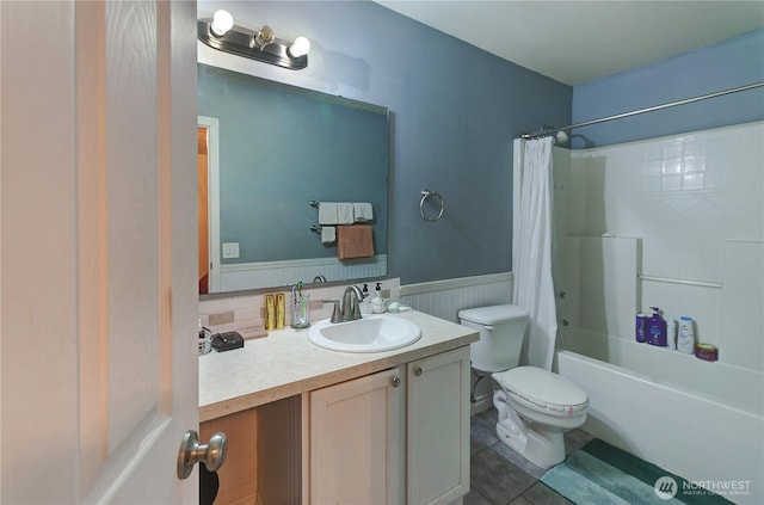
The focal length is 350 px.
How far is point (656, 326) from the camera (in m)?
2.39
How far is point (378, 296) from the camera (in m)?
1.75
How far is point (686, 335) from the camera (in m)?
2.25
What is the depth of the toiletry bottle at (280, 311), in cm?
152.2
